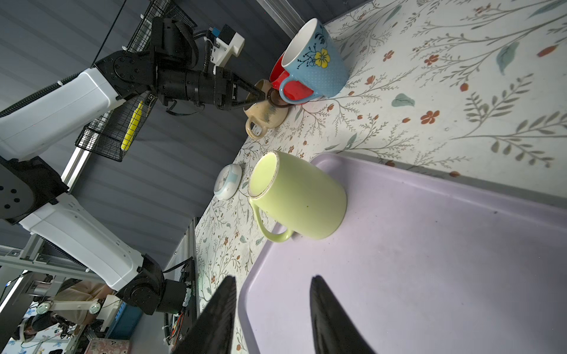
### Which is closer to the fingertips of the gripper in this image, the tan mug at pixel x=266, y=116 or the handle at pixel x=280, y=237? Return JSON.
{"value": "handle"}

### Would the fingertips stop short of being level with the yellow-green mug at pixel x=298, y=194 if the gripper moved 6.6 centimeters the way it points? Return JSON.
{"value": true}

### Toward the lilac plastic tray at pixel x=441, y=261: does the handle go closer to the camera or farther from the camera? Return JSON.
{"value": "closer"}

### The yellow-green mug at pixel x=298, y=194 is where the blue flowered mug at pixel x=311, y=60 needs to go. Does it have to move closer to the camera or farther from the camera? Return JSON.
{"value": "closer"}

